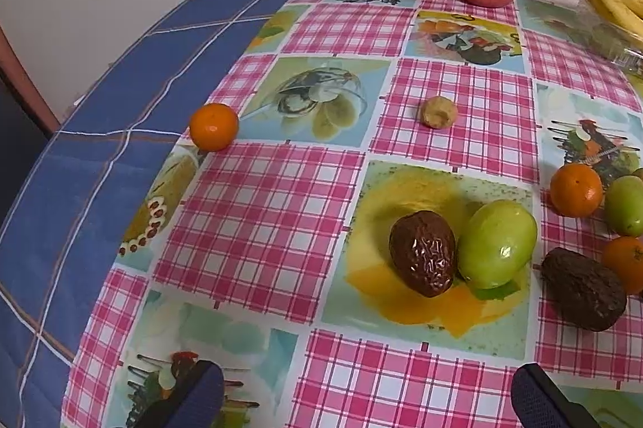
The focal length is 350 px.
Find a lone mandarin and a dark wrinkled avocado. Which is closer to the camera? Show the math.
Lone mandarin: pixel (214, 125), depth ≈ 22.5 cm
Dark wrinkled avocado: pixel (424, 253), depth ≈ 16.9 cm
Depths: 16.9 < 22.5
Closer: dark wrinkled avocado
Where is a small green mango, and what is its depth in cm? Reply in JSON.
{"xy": [629, 205], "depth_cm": 16.5}
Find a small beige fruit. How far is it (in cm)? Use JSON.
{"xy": [438, 112], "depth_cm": 22.4}
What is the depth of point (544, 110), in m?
0.240
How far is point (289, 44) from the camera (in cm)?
30.2
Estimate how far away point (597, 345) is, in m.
0.165
